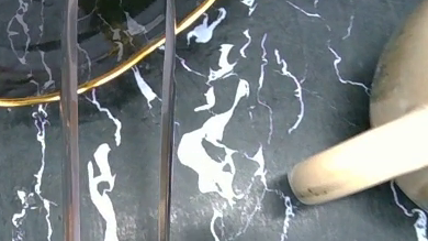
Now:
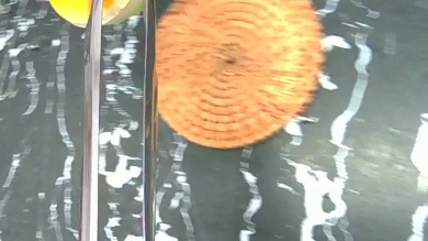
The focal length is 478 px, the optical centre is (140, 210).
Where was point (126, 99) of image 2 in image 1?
out of view
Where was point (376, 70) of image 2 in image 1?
out of view
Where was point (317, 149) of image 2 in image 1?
out of view
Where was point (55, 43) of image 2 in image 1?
out of view
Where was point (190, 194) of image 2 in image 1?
out of view
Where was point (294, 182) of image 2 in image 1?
out of view
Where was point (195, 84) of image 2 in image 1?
out of view
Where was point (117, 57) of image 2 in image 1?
out of view
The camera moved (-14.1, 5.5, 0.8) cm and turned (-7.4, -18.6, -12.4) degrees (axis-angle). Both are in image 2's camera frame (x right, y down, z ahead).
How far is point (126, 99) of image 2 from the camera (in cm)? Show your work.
Match in image 1: out of view, so can't triangulate
Depth by eye ≈ 32.2 cm
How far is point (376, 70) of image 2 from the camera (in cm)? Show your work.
Match in image 1: out of view, so can't triangulate
Depth by eye ≈ 25.5 cm
